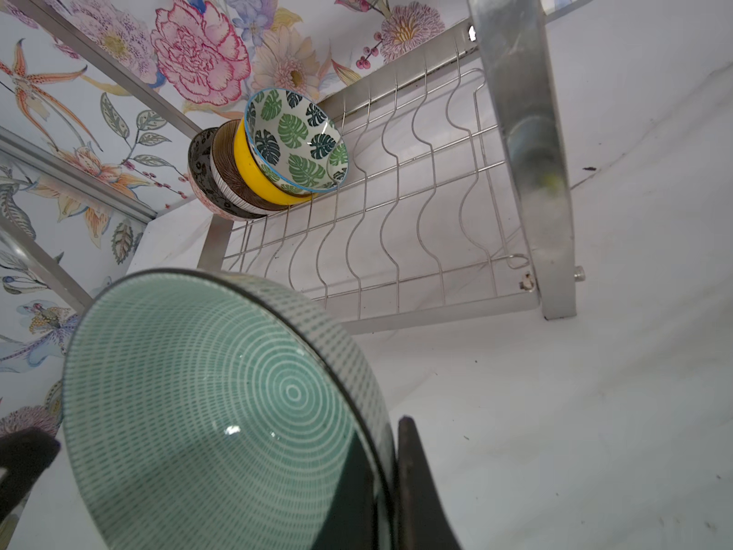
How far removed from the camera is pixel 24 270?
0.611 m

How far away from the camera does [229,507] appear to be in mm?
120

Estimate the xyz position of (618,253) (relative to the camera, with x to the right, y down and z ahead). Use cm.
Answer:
(18.0, -1.4, 21.0)

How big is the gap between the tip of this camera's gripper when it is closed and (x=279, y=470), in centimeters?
5.4

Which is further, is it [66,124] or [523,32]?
[66,124]

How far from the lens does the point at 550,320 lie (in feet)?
0.714

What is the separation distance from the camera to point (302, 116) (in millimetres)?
364

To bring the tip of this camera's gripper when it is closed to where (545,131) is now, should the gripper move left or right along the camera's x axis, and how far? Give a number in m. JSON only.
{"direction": "right", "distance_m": 0.058}

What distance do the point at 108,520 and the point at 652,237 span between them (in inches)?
12.24

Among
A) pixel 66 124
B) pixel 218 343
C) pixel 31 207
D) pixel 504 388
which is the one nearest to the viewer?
pixel 218 343

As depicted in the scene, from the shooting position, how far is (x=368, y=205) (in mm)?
360

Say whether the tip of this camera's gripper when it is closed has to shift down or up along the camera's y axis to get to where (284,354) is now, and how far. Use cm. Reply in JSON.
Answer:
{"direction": "up", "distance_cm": 1.9}

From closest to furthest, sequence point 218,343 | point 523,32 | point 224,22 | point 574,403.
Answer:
point 523,32 → point 218,343 → point 574,403 → point 224,22

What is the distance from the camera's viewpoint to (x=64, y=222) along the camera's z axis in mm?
665

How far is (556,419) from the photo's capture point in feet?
0.648

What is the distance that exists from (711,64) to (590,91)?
3.10 inches

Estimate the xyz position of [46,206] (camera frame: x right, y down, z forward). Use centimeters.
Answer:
(-63.9, -12.8, 64.4)

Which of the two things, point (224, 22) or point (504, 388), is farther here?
point (224, 22)

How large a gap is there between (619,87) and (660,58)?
0.035 meters

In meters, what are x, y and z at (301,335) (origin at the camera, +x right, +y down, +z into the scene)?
(-0.015, 0.012, 0.070)

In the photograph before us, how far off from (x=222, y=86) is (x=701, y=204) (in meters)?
0.586

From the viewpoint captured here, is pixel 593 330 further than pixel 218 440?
Yes

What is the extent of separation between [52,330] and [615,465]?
88.2 cm

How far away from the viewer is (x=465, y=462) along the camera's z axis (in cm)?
21.7

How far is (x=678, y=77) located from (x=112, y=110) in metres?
0.765

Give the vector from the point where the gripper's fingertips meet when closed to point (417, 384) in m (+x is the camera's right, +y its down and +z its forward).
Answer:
(0.037, 0.037, 0.159)

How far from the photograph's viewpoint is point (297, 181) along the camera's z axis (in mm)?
366
